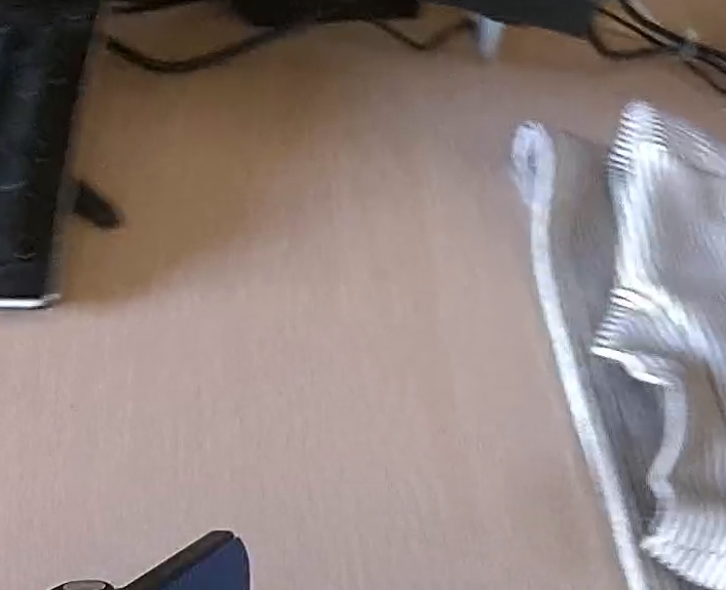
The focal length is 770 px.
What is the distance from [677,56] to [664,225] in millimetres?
259

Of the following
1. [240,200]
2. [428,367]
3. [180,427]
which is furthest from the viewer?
[240,200]

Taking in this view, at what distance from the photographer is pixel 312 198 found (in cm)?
30.3

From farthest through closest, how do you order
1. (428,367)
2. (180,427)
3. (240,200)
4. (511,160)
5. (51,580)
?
(511,160)
(240,200)
(428,367)
(180,427)
(51,580)

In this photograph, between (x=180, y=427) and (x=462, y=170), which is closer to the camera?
(x=180, y=427)

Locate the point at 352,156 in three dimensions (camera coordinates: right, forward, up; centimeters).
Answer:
(-0.5, 32.8, 6.0)

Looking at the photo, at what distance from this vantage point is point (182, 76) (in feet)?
1.135

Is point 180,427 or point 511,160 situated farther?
point 511,160

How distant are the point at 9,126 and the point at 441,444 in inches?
7.07

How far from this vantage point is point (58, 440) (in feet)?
0.682

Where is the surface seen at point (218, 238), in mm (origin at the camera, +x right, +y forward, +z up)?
(-54, 277, 21)

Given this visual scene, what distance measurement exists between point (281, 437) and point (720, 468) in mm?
136

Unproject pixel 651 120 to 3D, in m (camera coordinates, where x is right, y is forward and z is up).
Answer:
(0.119, 0.297, 0.076)

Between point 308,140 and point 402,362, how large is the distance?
4.91 inches

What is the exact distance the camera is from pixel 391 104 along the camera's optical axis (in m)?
0.363

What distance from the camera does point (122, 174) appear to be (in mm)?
291

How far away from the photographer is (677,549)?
20.0 centimetres

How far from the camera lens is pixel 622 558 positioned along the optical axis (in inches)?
8.31

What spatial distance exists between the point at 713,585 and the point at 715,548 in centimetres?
1.3

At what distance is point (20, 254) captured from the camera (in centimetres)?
22.3

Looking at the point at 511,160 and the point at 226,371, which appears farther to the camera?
the point at 511,160

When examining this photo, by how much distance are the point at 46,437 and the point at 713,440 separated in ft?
0.673

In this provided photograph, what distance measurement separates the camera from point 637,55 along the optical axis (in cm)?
45.5
